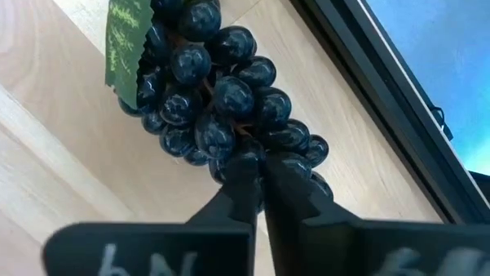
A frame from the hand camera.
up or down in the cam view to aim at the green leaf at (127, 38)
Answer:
up
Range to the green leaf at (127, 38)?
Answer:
10.0 centimeters
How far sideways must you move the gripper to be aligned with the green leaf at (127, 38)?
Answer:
left: 4.9 centimeters
